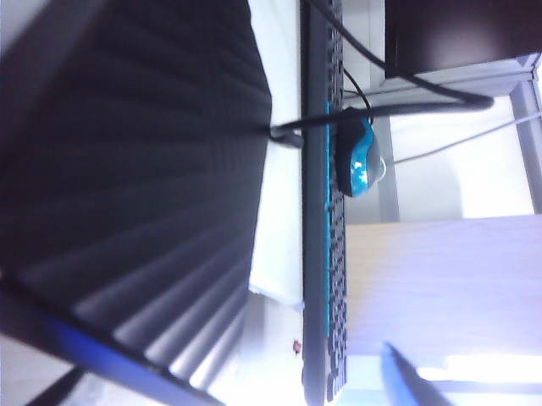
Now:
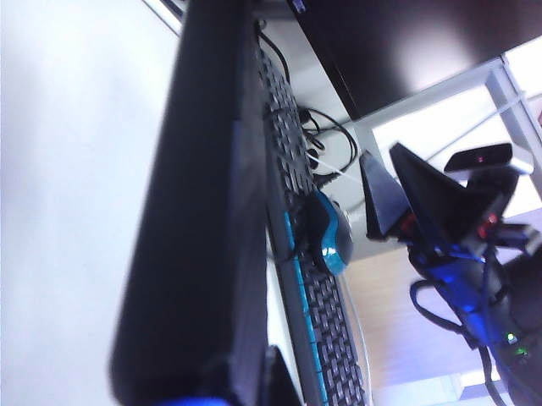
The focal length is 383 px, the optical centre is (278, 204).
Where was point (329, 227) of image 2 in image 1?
[362, 139]
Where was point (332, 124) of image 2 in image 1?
[356, 91]
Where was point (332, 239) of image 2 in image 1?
[363, 153]
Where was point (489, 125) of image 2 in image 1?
[503, 133]
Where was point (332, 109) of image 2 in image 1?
[357, 74]
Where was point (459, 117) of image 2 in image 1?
[477, 118]
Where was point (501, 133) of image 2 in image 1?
[514, 143]
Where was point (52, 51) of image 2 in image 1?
out of view
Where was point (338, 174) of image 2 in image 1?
hidden
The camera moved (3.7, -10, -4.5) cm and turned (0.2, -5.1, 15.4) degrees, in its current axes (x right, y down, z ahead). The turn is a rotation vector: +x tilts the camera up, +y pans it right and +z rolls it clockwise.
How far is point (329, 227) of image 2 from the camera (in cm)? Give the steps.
Same point in image 1: (362, 139)
Lens distortion: small
Without the rotation = (362, 139) rotated by (-0.2, 5.1, -15.4) degrees = (377, 114)
Disparity in y = 114 - 227 = -113 px
Pixels from centre = 114 - 204 = -90 px
Depth = (focal length × move down - pixels from centre × move ahead) / disparity = (383 × (-10) - (-90) × (-4.5)) / (-113) = (-3830 - 405) / (-113) = -4235 / (-113) = 37.5 cm
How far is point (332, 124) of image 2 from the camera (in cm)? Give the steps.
Same point in image 1: (356, 91)
Lens distortion: small
Without the rotation = (356, 91) rotated by (-0.2, 5.1, -15.4) degrees = (358, 69)
Disparity in y = 69 - 124 = -55 px
Pixels from centre = 69 - 204 = -135 px
Depth = (focal length × move down - pixels from centre × move ahead) / disparity = (383 × (-10) - (-135) × (-4.5)) / (-55) = (-3830 - 607.5) / (-55) = -4437.5 / (-55) = 80.7 cm
